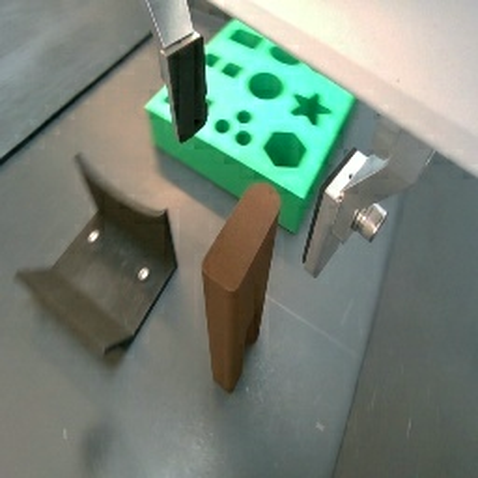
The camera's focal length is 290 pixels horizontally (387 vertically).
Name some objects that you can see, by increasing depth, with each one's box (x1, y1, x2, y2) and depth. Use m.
1. brown wooden block: [202, 183, 280, 392]; 0.159 m
2. black metal bracket: [19, 155, 177, 355]; 0.315 m
3. green shape sorter block: [146, 21, 355, 232]; 0.378 m

